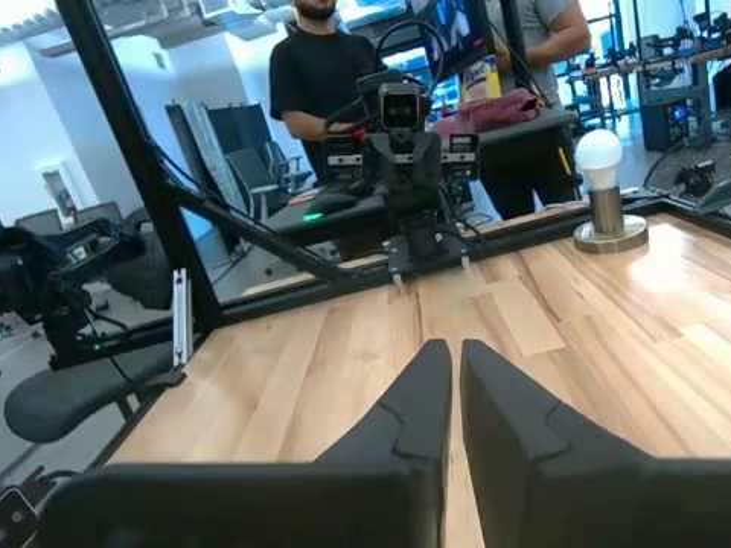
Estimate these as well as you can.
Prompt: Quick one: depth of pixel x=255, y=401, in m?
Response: Maybe 0.540 m.

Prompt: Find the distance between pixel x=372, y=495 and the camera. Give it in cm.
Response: 3.5 cm, roughly.

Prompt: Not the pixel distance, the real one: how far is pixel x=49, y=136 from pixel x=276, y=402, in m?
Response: I get 5.414 m.

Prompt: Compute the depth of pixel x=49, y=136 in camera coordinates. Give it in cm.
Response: Roughly 488.7 cm.

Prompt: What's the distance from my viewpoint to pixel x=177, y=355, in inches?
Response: 28.0 in from the camera.

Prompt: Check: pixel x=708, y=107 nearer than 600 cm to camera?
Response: yes

